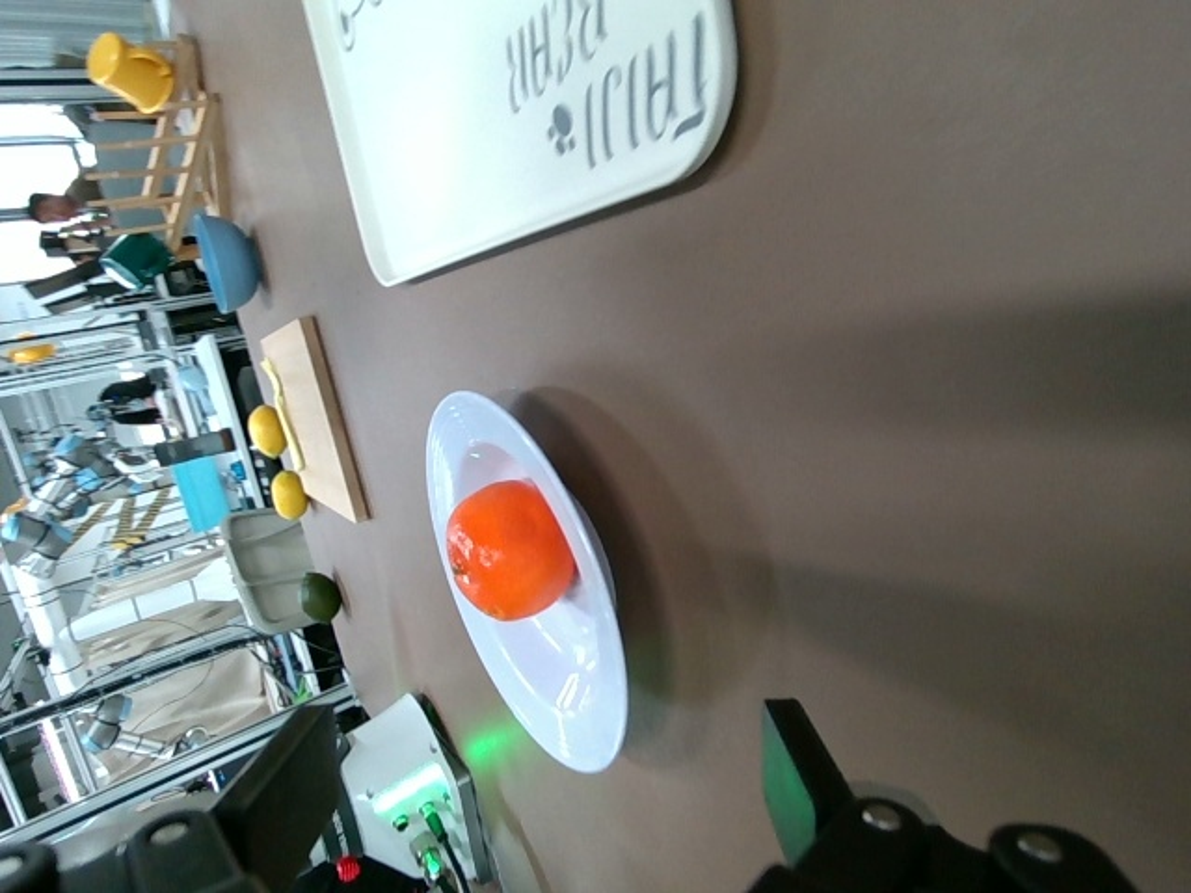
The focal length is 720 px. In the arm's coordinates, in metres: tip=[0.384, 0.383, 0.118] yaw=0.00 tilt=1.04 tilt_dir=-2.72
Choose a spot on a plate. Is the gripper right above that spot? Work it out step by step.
Plate: pixel (568, 698)
Spot straight below the gripper: (883, 544)
Error right in the picture ≈ -0.153 m
Error up in the picture ≈ -0.185 m
Picture right, in the arm's axes = (cos(yaw), sin(yaw)) = (cos(0.00), sin(0.00)) = (1.000, 0.000)
Picture up, in the arm's axes = (-sin(yaw), cos(yaw)) = (0.000, 1.000)
Move = error right * picture right + error up * picture up = -0.153 * (1.000, 0.000) + (-0.185) * (0.000, 1.000) = (-0.153, -0.185) m
New position = tip + move = (0.384, 0.383) + (-0.153, -0.185) = (0.231, 0.198) m
Length of the move = sqrt((-0.153)^2 + (-0.185)^2) = 0.240 m
Lined up (within 0.02 m)? 0.240 >= 0.02, so no
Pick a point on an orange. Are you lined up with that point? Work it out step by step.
Orange: pixel (507, 551)
Spot straight below the gripper: (883, 544)
Error right in the picture ≈ -0.168 m
Error up in the picture ≈ -0.082 m
Picture right, in the arm's axes = (cos(yaw), sin(yaw)) = (cos(0.00), sin(0.00)) = (1.000, 0.000)
Picture up, in the arm's axes = (-sin(yaw), cos(yaw)) = (0.000, 1.000)
Move = error right * picture right + error up * picture up = -0.168 * (1.000, 0.000) + (-0.082) * (0.000, 1.000) = (-0.168, -0.082) m
New position = tip + move = (0.384, 0.383) + (-0.168, -0.082) = (0.216, 0.301) m
Length of the move = sqrt((-0.168)^2 + (-0.082)^2) = 0.187 m
Lined up (within 0.02 m)? 0.187 >= 0.02, so no
